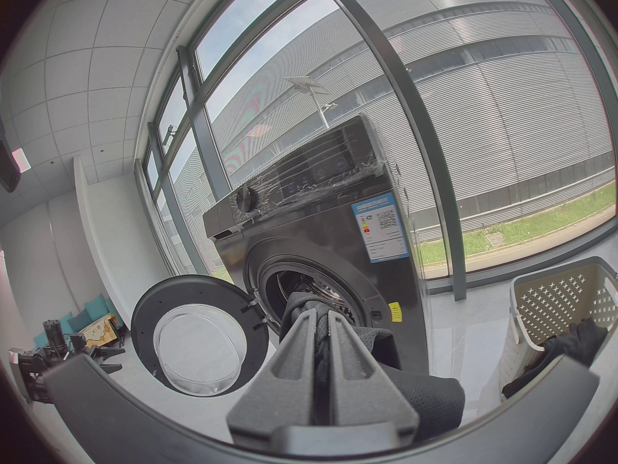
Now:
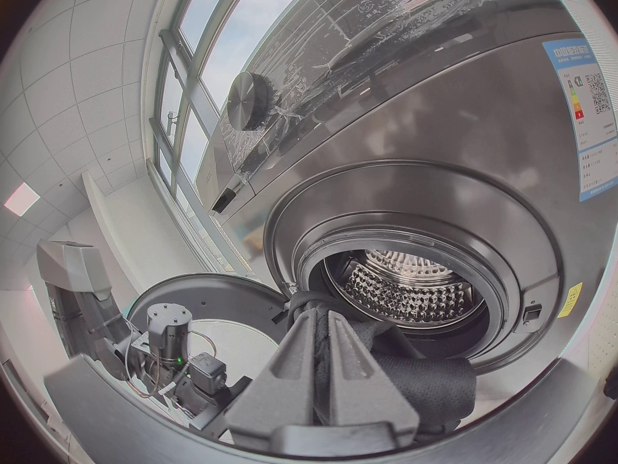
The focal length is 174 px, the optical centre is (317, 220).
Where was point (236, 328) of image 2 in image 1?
[217, 312]
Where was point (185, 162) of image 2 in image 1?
[173, 172]
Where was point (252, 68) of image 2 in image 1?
[249, 184]
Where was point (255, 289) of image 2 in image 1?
[233, 288]
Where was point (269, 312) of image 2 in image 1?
[239, 304]
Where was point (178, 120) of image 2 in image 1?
[176, 134]
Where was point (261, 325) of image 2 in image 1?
[233, 312]
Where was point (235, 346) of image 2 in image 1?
[215, 323]
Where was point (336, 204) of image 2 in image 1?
[279, 249]
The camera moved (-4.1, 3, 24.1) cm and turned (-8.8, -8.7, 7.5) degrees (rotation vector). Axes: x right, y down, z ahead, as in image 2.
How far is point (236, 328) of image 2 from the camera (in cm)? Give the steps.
In image 1: (217, 312)
Lens distortion: too large to triangulate
Depth by eye ≈ 28.4 cm
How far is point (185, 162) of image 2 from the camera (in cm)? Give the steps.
In image 1: (173, 172)
Lens distortion: too large to triangulate
Depth by eye ≈ 195.0 cm
